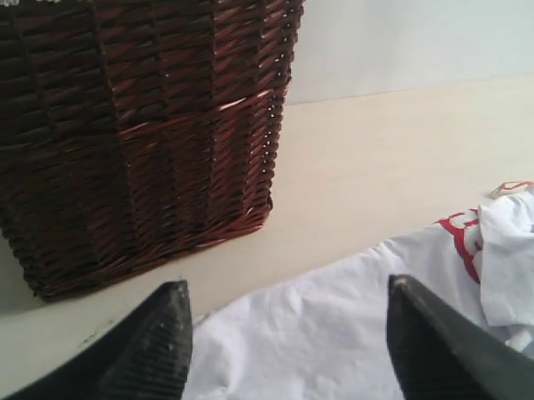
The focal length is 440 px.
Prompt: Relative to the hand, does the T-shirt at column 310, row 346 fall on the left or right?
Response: Right!

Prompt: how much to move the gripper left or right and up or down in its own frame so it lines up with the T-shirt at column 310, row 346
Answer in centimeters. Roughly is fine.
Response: The gripper should go 3 centimeters to the right and 23 centimeters down.

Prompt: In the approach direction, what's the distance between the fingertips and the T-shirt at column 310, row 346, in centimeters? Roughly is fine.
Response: Close to 27 centimeters.

